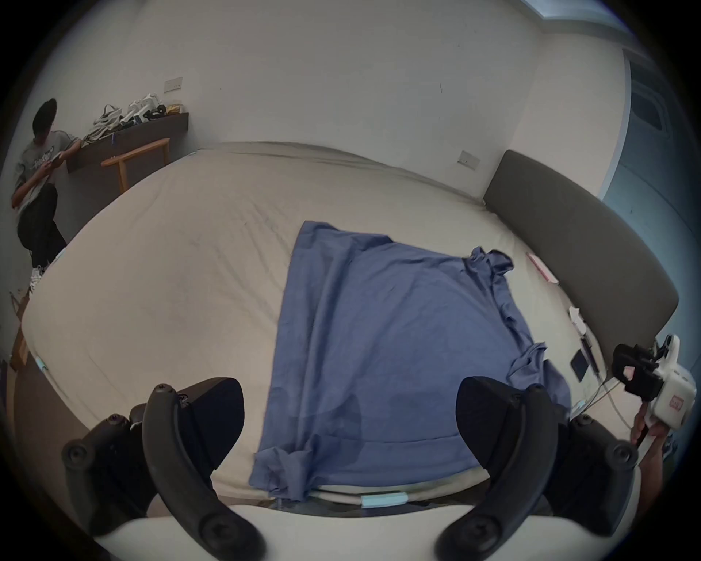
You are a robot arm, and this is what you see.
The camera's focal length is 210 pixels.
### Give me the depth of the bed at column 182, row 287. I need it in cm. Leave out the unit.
25.9

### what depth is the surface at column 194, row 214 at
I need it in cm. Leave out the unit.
39.6

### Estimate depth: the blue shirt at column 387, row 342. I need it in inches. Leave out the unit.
11.4

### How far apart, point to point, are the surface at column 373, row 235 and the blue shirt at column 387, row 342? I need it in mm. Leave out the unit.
262

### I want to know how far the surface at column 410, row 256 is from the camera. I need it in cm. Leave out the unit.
47.0

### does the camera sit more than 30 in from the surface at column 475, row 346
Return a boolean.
false

